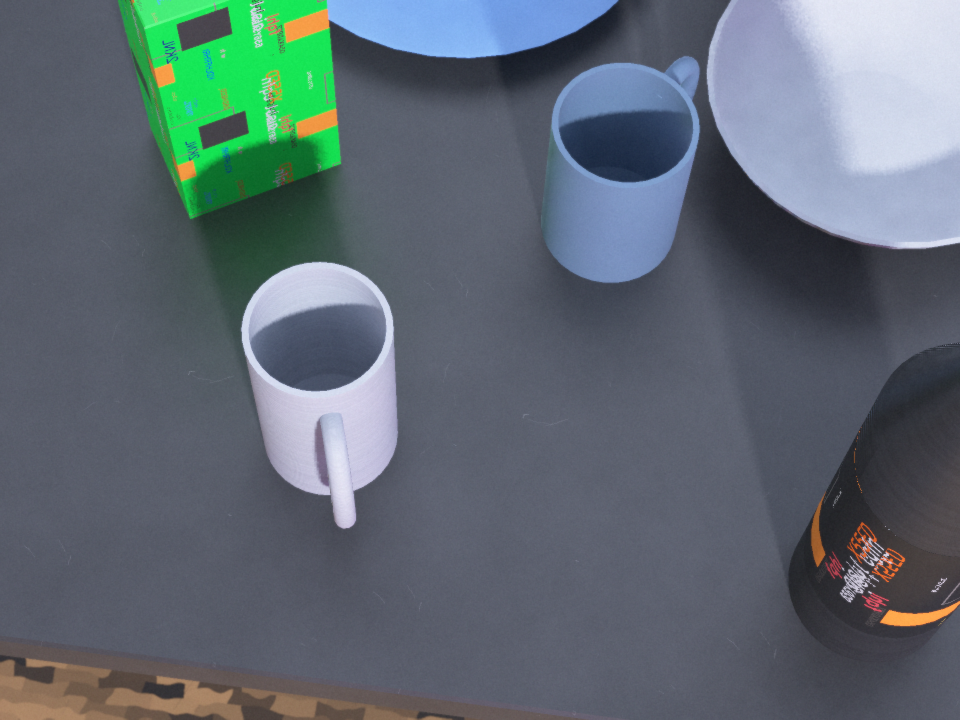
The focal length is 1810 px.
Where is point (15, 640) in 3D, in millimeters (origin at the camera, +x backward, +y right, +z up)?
(-841, -216, -131)

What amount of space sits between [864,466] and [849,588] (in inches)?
3.57

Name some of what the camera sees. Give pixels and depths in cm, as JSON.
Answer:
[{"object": "mug", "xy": [323, 351], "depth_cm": 87.5}]

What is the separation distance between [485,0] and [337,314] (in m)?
0.25

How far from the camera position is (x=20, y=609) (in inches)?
33.34

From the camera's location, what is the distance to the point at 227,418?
0.89 metres

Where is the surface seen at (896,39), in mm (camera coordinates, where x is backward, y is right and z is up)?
(-987, 228, 175)

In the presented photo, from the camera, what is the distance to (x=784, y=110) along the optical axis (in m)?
0.97

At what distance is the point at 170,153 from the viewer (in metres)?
0.90

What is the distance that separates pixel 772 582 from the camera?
862 millimetres

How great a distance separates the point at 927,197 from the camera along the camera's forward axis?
0.95m

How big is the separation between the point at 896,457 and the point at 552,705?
0.758 feet

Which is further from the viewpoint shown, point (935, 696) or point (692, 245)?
point (692, 245)

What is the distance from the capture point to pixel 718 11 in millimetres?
1004

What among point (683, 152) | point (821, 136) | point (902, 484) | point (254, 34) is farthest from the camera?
point (821, 136)

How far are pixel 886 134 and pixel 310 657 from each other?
0.41 m

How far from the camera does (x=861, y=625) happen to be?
805 mm

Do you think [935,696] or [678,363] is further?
[678,363]
